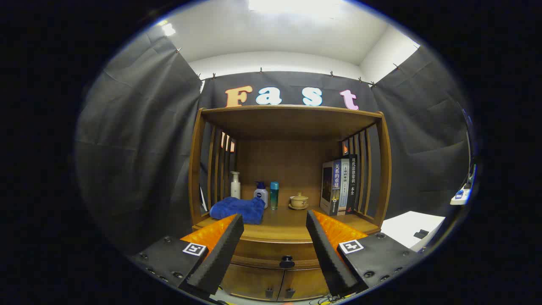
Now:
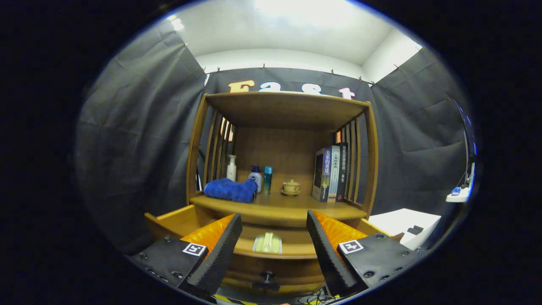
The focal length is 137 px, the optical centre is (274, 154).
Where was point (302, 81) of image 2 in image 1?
[302, 85]
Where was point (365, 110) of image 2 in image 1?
[377, 122]
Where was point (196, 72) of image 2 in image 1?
[191, 79]
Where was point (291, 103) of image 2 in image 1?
[294, 116]
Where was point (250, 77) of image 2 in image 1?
[247, 82]
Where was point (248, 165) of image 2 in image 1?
[253, 181]
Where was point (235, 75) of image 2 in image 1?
[231, 80]
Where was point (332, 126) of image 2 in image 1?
[338, 135]
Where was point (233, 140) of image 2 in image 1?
[234, 154]
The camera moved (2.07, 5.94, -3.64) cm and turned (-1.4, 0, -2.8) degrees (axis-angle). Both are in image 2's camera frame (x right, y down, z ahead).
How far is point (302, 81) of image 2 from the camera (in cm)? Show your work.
In image 1: (302, 85)
Lens distortion: too large to triangulate
Depth ≈ 122.8 cm
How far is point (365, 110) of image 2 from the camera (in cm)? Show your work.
In image 1: (377, 122)
Lens distortion: too large to triangulate
Depth ≈ 38.0 cm
